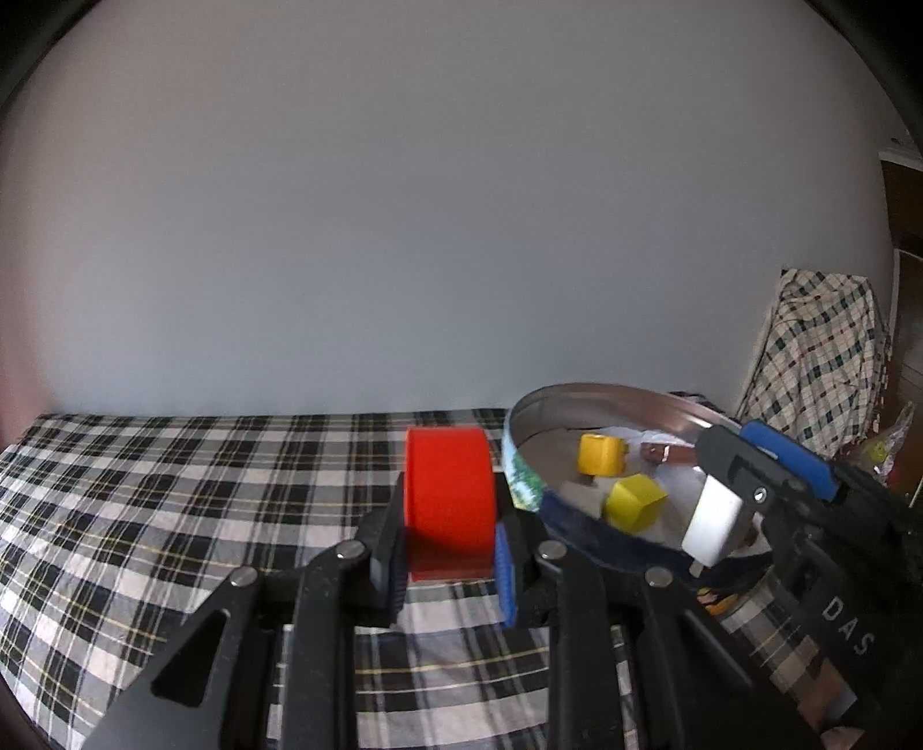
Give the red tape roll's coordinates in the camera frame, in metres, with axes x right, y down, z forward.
(0.000, 0.027, 0.091)
